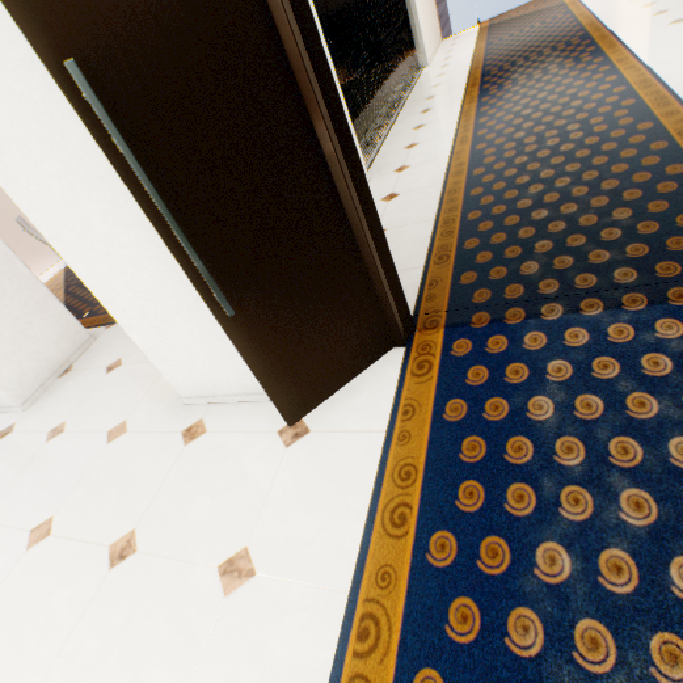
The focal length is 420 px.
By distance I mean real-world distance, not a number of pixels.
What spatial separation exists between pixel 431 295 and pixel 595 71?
4.18 metres

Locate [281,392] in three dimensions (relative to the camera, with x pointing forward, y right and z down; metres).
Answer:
(2.21, -0.32, 0.27)

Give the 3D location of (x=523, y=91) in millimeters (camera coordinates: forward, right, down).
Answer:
(5431, 2255, -3109)

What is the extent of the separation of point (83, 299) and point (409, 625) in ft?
19.8

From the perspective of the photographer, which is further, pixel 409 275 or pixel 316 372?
pixel 409 275

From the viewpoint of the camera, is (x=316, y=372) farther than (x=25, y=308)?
No

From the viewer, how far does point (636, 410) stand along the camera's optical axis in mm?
1710

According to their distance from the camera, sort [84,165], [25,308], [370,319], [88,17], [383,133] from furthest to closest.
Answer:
[383,133] > [25,308] > [370,319] > [84,165] > [88,17]

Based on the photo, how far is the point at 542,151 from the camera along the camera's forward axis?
3.88m

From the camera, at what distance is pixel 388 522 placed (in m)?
1.71

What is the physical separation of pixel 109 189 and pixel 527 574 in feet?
7.34

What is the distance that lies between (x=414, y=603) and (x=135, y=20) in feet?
7.13

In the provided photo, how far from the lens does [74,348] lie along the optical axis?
4225 mm

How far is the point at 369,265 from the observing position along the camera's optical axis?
2207 millimetres

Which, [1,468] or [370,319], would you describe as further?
[1,468]

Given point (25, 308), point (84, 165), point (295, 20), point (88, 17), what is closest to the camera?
point (88, 17)

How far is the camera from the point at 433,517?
5.45 ft

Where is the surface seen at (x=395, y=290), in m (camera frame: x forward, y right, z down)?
(2.38, 0.30, -0.28)

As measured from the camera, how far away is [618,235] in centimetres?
259

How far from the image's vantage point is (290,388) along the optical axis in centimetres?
223

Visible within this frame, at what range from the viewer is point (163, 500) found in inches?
89.1

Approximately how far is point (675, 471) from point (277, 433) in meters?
1.75

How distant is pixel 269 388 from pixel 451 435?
3.04ft
